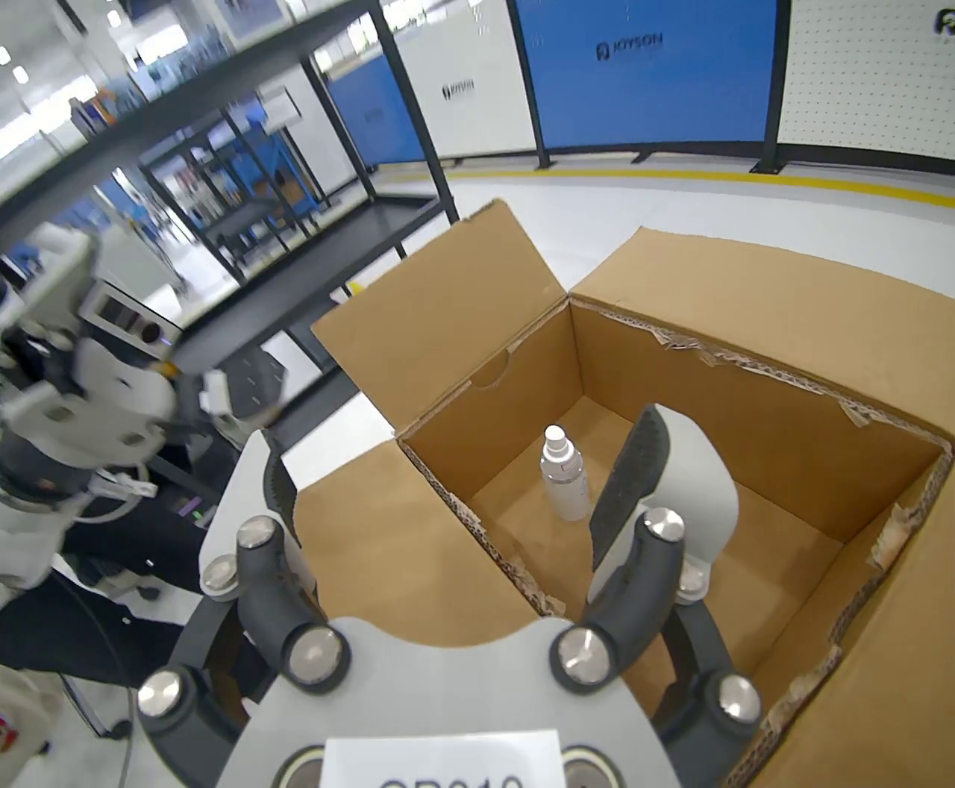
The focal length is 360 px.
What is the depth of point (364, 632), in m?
0.06
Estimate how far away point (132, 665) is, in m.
0.53
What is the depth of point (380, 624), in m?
0.21
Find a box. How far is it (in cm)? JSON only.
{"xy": [746, 417], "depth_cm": 28.6}
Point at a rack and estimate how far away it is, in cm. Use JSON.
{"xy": [299, 283], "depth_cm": 72.5}
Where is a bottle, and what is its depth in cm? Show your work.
Location: (564, 474)
Edges: (542, 478), (584, 468)
Span in the image = √((584 - 542)² + (478 - 468)²) = 43 px
Real span ≈ 3.7 cm
Distance = focal length × real span / span in the image = 360 × 3.7 / 43 = 31.0 cm
